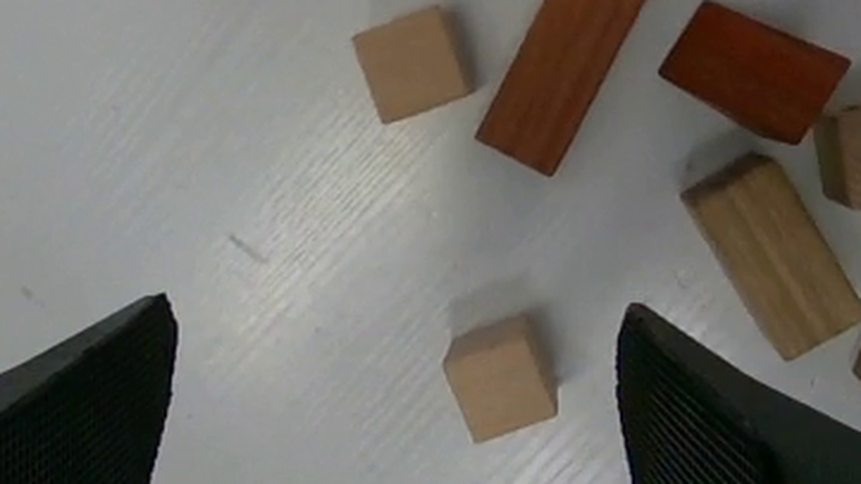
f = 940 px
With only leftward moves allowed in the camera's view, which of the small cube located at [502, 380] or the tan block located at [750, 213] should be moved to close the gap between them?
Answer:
the tan block
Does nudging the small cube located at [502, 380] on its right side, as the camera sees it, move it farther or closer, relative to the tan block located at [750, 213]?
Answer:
farther
